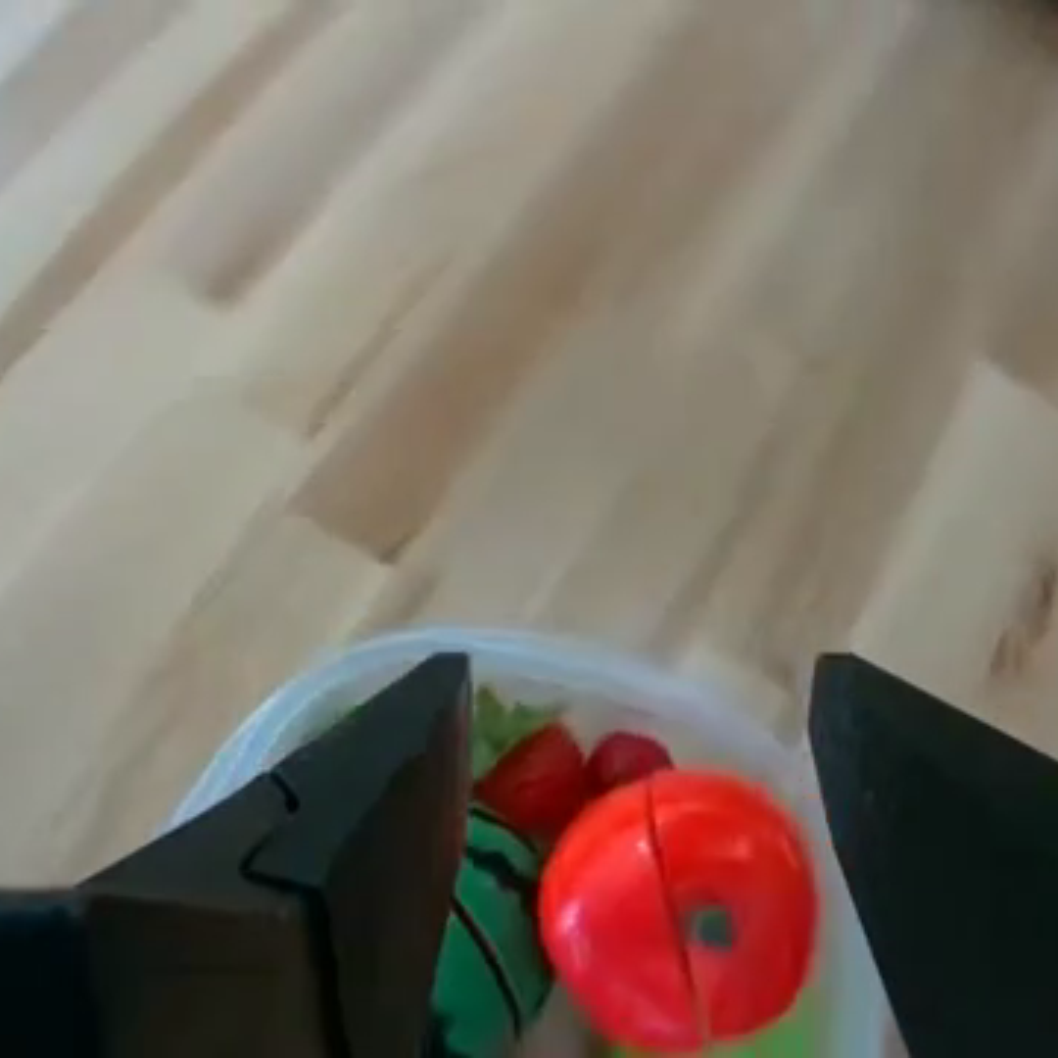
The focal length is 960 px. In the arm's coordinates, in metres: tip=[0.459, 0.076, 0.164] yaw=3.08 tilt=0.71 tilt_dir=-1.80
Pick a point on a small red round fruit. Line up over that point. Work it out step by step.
Small red round fruit: at (674, 880)
Going straight down, the gripper lands at: (544, 804)
Error right in the picture ≈ 0.021 m
Error up in the picture ≈ -0.019 m
Picture right, in the arm's axes = (cos(yaw), sin(yaw)) = (cos(3.08), sin(3.08)) = (-0.998, 0.062)
Picture up, in the arm's axes = (-sin(yaw), cos(yaw)) = (-0.062, -0.998)
Move = error right × picture right + error up × picture up = 0.021 × (-0.998, 0.062) + (-0.019) × (-0.062, -0.998) = (-0.020, 0.020) m
Target = tip + move = (0.459, 0.076) + (-0.020, 0.020) = (0.439, 0.096) m
Distance to move = √((-0.020)² + 0.020²) = 0.028 m
Already lined up (within 0.02 m)? 0.028 ≥ 0.02, so no
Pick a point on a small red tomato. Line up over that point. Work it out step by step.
Small red tomato: at (630, 753)
Going straight down, the gripper lands at: (544, 804)
Error right in the picture ≈ 0.022 m
Error up in the picture ≈ 0.012 m
Picture right, in the arm's axes = (cos(yaw), sin(yaw)) = (cos(3.08), sin(3.08)) = (-0.998, 0.062)
Picture up, in the arm's axes = (-sin(yaw), cos(yaw)) = (-0.062, -0.998)
Move = error right × picture right + error up × picture up = 0.022 × (-0.998, 0.062) + 0.012 × (-0.062, -0.998) = (-0.023, -0.011) m
Target = tip + move = (0.459, 0.076) + (-0.023, -0.011) = (0.436, 0.065) m
Distance to move = √((-0.023)² + (-0.011)²) = 0.025 m
Already lined up (within 0.02 m)? 0.025 ≥ 0.02, so no
